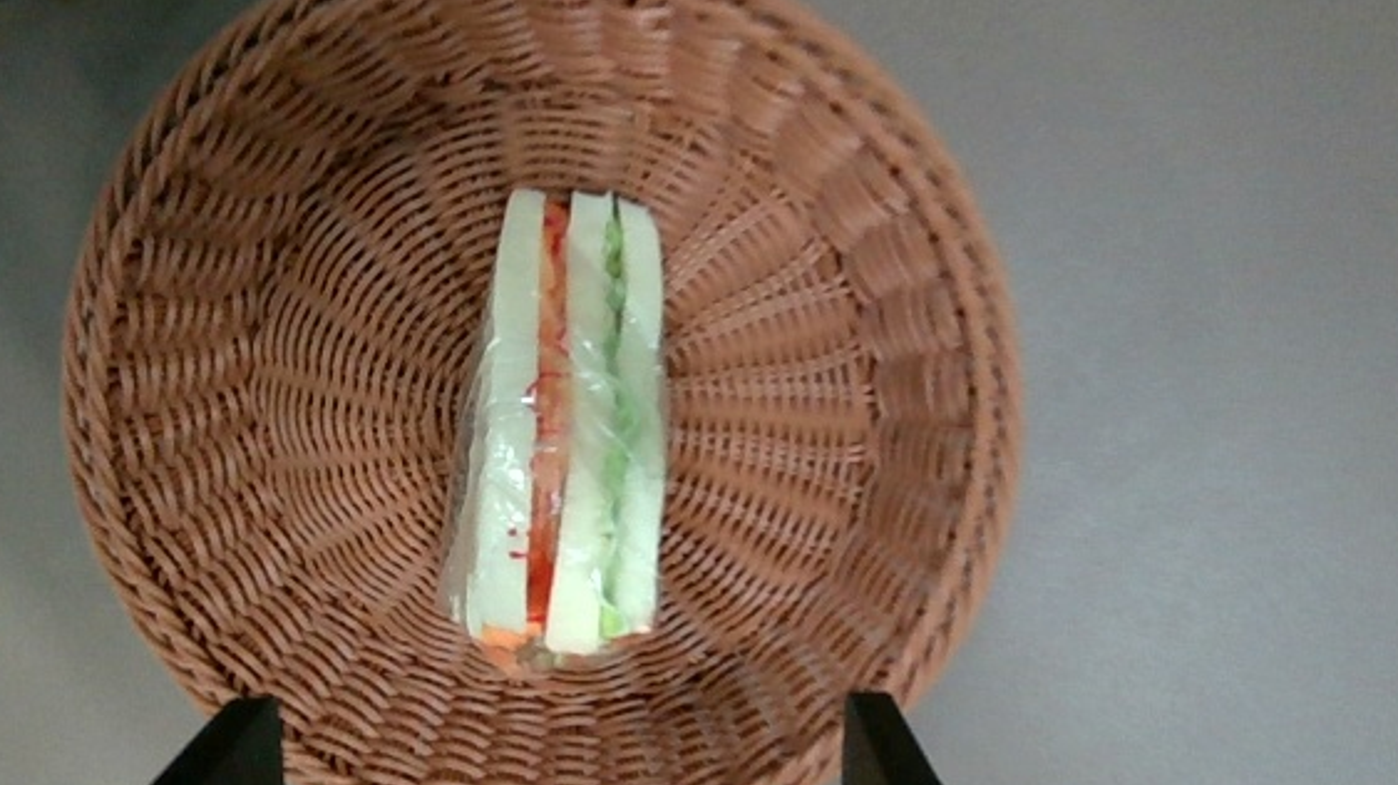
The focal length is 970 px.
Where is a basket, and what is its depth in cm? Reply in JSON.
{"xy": [209, 403], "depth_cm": 32.8}
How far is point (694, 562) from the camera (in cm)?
33.9
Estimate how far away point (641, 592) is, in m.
0.240
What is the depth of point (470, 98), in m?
0.317
